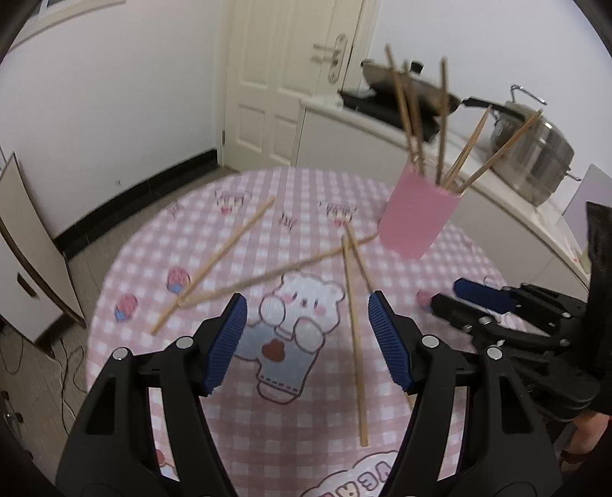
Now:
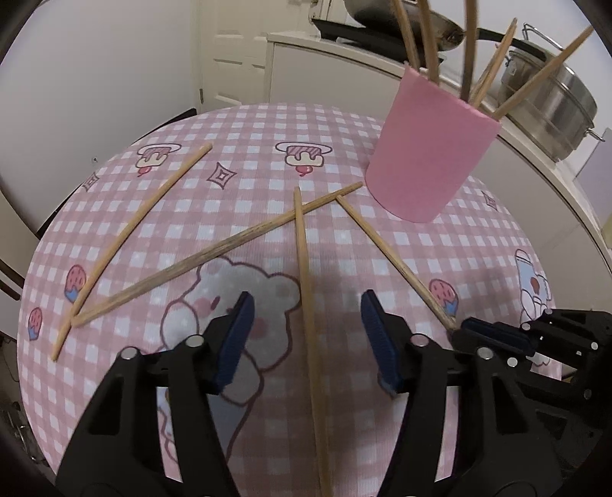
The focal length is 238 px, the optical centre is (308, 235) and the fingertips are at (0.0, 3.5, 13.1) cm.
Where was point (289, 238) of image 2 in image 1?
[335, 263]
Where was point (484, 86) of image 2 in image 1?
[456, 170]
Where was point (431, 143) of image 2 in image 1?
[418, 211]
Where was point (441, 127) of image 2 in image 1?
[424, 202]
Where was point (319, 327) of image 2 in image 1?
[355, 311]
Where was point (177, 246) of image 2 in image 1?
[265, 262]
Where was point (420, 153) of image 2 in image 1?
[412, 217]
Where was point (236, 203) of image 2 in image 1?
[300, 239]
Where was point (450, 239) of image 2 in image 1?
[432, 268]
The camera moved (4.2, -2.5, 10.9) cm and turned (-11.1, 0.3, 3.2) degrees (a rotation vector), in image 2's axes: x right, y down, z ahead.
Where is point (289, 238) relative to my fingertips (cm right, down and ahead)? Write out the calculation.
In image 1: (335, 263)
Lens distortion: small
Without the rotation = (335, 263) rotated by (11.1, -0.3, -3.2) degrees = (334, 215)
Shift in x = 334 - 289 = 45 px
Pixels from centre = 334 - 308 = 26 px
Depth = (focal length × move right - pixels from centre × move ahead) / shift = (238 × 4.2 - 26 × 10.9) / 45 = (999.6 - 283.4) / 45 = 716.2 / 45 = 15.9 cm
Right of the camera = (x - centre x) × depth / focal length = (289 - 308) × 15.9 / 238 = -1.3 cm
Down from the camera = (y - centre y) × depth / focal length = (238 - 235) × 15.9 / 238 = 0.2 cm
Offset = (right, down, depth) - fingertips = (-1.3, 0.2, 15.9) - (0.0, 3.5, 13.1) = (-1.3, -3.3, 2.8) cm
Would the fingertips close on that exact spot? no
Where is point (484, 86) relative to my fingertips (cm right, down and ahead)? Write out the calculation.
In image 1: (456, 170)
Lens distortion: too large to triangulate
Depth by eye ≈ 12.2 cm
Right of the camera ≈ 14.3 cm
Down from the camera ≈ -12.1 cm
Offset = (right, down, depth) - fingertips = (14.3, -12.1, 12.2) - (0.0, 3.5, 13.1) = (14.3, -15.6, -0.9) cm
Would the fingertips close on that exact spot? no
